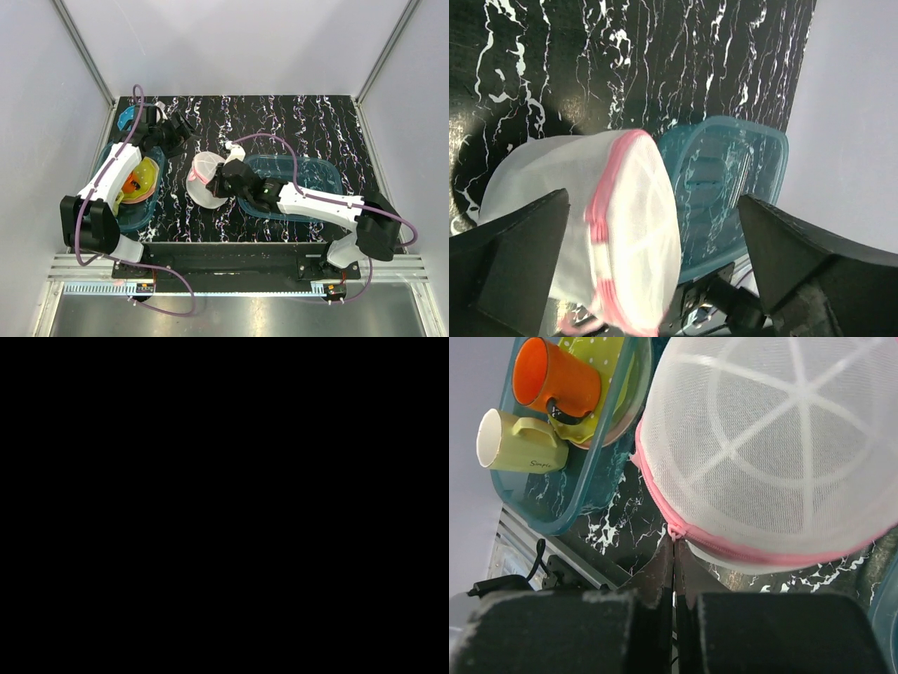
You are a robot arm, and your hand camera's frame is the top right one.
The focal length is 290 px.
Input: Check: the bag at pixel (619, 224) lies to the left of the end effector? Write 1 for yes and 0 for no.
Output: 1
